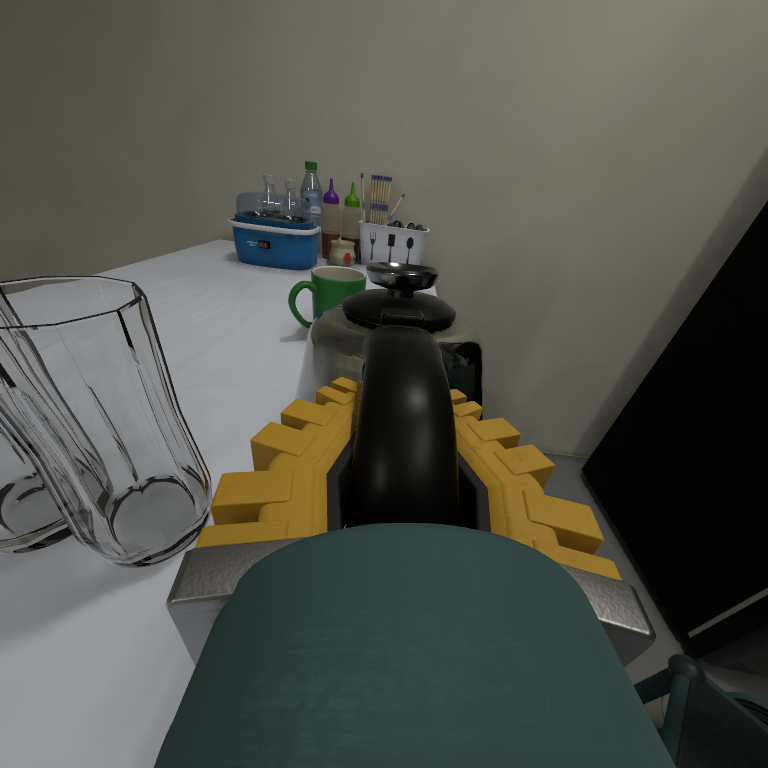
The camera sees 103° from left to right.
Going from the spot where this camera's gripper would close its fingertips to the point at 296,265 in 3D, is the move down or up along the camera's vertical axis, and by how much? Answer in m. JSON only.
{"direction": "up", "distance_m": 0.317}

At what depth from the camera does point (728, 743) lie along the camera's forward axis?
0.33 meters

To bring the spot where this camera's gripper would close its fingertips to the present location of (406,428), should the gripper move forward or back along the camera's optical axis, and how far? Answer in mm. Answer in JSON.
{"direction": "back", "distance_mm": 39}

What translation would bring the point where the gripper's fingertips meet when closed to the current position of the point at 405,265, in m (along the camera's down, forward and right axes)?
(-0.081, 0.044, 0.007)

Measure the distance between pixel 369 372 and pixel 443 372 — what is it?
23 millimetres

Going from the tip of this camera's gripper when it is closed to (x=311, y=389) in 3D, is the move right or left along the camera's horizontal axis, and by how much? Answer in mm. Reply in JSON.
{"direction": "left", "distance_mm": 38}

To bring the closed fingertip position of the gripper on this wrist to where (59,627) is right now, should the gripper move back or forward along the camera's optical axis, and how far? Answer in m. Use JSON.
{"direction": "forward", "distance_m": 0.041}

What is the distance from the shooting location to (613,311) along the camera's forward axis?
1.04m

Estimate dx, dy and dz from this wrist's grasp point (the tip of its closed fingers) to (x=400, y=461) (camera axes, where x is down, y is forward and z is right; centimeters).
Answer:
(0.1, -4.2, 0.0)

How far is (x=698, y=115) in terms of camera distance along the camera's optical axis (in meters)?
0.76

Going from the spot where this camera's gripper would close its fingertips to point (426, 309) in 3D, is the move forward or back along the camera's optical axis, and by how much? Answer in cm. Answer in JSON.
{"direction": "forward", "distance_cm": 1.9}

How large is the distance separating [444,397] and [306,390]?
8.1cm

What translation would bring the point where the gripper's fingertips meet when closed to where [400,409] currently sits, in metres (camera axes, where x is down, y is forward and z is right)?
(-0.011, -0.037, 0.000)

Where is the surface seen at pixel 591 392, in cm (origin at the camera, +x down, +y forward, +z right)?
(3.4, 122.3, 83.6)

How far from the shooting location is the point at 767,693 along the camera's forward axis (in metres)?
0.77

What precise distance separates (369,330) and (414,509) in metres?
0.08

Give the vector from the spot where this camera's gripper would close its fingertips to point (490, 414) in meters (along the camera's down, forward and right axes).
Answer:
(0.115, 1.203, 0.459)

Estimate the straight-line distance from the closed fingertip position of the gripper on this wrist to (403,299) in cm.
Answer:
6.5

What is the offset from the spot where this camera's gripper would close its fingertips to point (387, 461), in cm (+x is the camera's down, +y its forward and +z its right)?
(0.1, -4.2, -0.3)

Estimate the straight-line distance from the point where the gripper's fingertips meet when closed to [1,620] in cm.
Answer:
23.3
